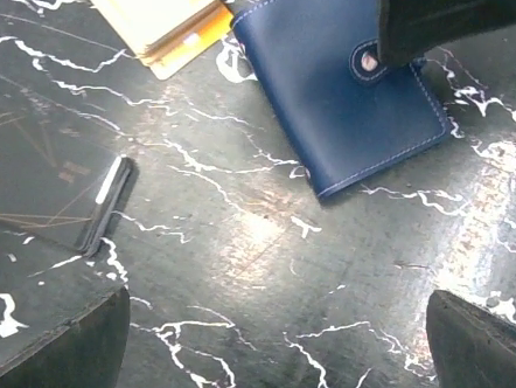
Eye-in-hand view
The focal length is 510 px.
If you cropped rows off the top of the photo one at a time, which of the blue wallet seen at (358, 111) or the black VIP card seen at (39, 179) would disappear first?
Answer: the blue wallet
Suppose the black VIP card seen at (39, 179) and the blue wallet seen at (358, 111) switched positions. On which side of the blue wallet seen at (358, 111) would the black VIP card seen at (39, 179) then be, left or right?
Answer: right
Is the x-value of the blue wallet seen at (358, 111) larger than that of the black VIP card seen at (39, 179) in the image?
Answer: yes
